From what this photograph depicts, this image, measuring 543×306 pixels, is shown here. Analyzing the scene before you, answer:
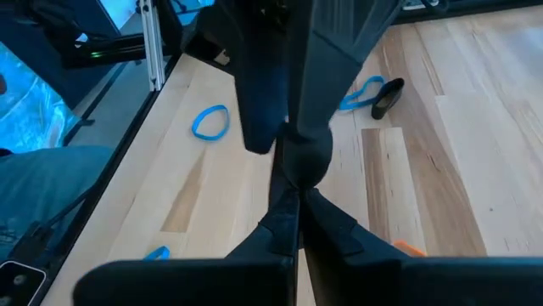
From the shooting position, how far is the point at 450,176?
26.1 centimetres

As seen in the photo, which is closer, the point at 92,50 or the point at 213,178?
the point at 213,178

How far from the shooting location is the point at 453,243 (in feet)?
0.739

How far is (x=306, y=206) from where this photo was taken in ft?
0.287

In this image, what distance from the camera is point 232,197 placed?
0.299 m

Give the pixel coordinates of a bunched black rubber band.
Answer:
(302, 161)

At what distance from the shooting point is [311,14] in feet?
0.296

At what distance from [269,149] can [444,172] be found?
0.723 ft

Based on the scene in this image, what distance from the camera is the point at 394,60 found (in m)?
0.383

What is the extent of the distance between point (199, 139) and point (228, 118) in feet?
0.159

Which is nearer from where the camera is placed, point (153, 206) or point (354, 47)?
point (354, 47)

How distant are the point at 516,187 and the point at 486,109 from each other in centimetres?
9.9

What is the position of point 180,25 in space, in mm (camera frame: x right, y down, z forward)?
(-175, -230, 495)

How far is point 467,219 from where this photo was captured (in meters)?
0.234

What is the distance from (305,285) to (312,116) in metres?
0.182

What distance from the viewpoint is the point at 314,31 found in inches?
3.58

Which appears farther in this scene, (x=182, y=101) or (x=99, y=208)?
(x=182, y=101)

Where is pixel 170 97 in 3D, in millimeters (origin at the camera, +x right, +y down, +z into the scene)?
(-172, -89, 442)
